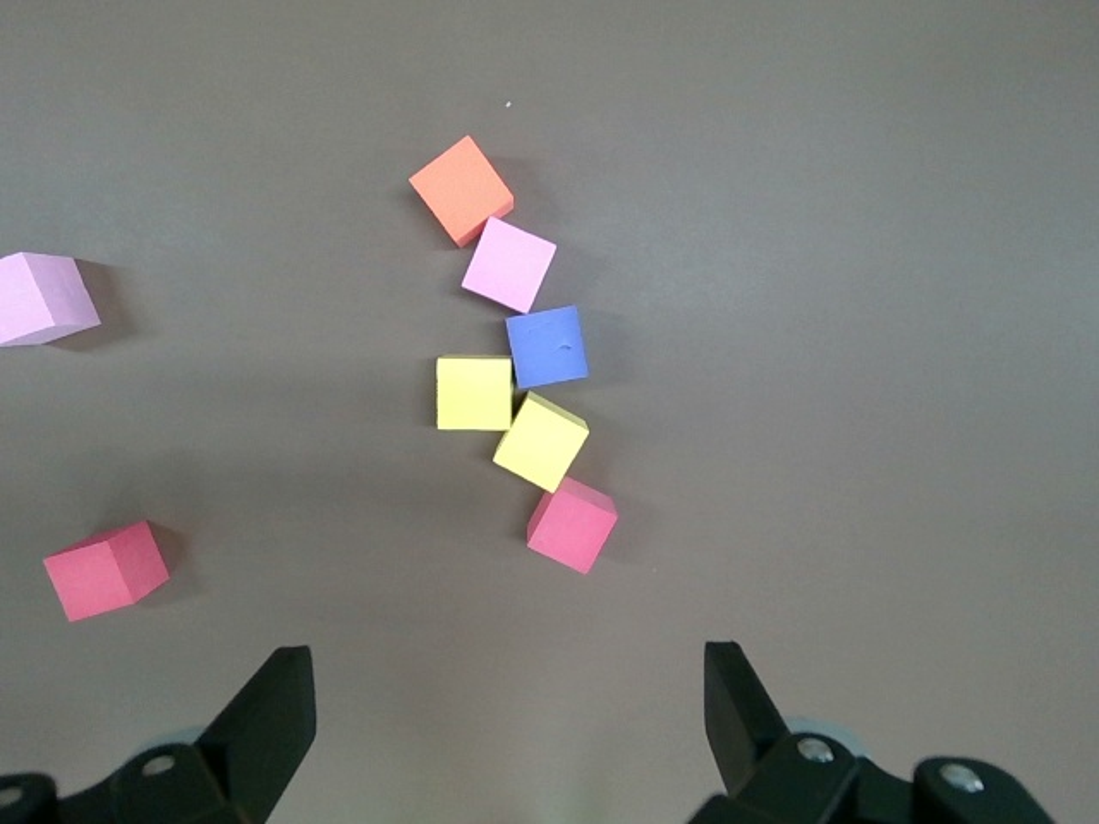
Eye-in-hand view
Reading the objects left to right like words in a sentence, does the yellow cube seen at (543, 438) come before or after the purple block seen at (47, 308)?
=> After.
Suppose the pink block seen at (105, 574) is rotated so it points at the yellow cube seen at (543, 438). Does it then point right or left in the camera's view?
=> Right.
If a grasp were aimed at the exact centre of this view, on which side of the pink block seen at (105, 574) would the gripper close, left or right?
=> Right.
Seen by the camera, which item is not farther left, the purple block seen at (47, 308) or the orange block seen at (459, 184)?
=> The orange block.
